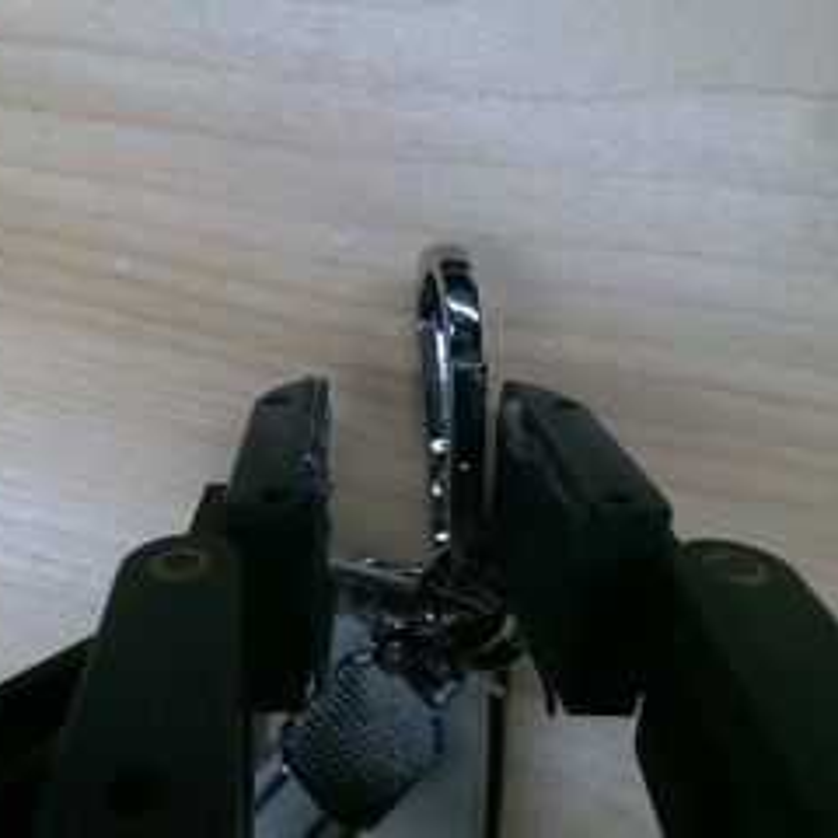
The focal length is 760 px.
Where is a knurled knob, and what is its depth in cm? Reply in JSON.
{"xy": [361, 755], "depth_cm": 8.0}
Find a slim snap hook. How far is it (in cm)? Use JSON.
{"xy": [452, 375], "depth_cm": 9.0}
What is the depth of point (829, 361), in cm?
11.1
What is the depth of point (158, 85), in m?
0.11
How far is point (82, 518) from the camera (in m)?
0.12
